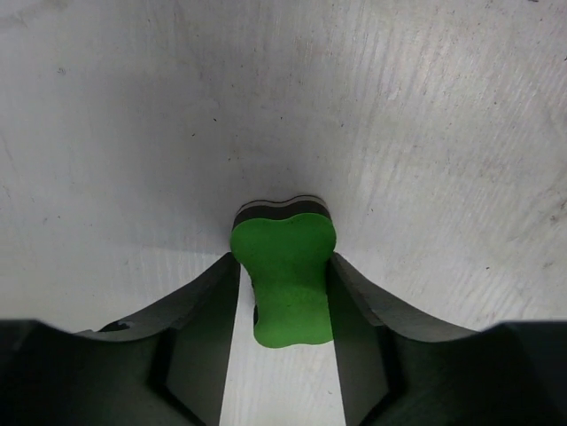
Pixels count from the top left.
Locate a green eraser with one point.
[285, 275]
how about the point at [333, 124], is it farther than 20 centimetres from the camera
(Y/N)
N
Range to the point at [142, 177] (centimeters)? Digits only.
13.7
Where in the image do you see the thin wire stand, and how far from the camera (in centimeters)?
not visible
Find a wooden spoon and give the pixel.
no wooden spoon in this image
